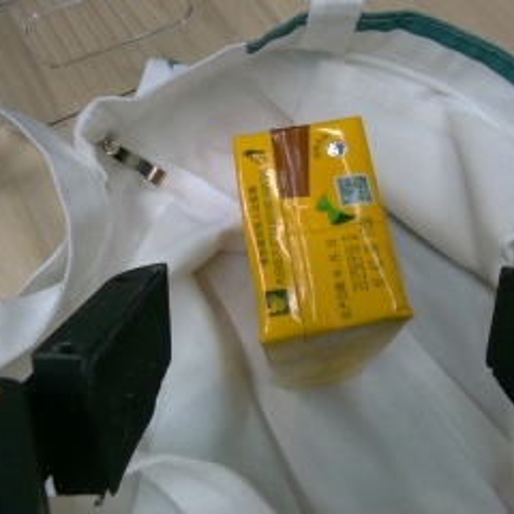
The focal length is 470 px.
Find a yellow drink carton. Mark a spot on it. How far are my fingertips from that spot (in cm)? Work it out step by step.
Where the fingertips would meet: pixel (321, 284), depth ≈ 11.2 cm
Yellow drink carton: pixel (320, 240), depth ≈ 12.7 cm
Forward = object depth − fingertip depth = 12.7 − 11.2 = 1.5 cm
Right of the fingertips ≈ 0.1 cm
Down from the fingertips ≈ -1.1 cm
Total distance = √(forward² + right² + down²) = √(1.5² + 0.1² + (-1.1)²) = 1.9 cm
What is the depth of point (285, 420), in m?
0.209
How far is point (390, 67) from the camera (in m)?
0.241
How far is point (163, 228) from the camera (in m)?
0.212
